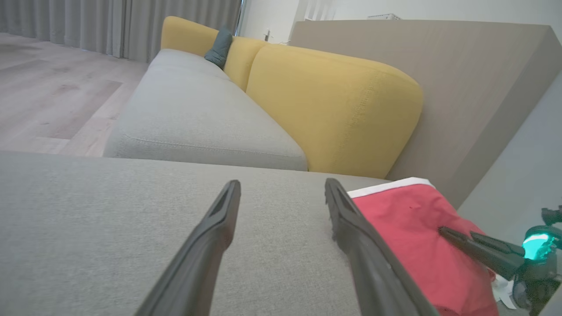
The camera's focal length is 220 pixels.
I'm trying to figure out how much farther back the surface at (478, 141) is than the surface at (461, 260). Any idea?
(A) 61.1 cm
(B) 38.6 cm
B
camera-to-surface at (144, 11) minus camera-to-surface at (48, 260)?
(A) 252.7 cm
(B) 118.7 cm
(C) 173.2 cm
A
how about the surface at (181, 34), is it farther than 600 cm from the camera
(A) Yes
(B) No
B
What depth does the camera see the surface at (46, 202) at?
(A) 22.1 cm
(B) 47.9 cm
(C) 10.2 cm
A
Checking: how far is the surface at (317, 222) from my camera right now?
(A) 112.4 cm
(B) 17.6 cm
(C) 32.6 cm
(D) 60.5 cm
C
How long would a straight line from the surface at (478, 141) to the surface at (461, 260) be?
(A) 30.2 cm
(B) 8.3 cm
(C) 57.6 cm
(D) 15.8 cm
C
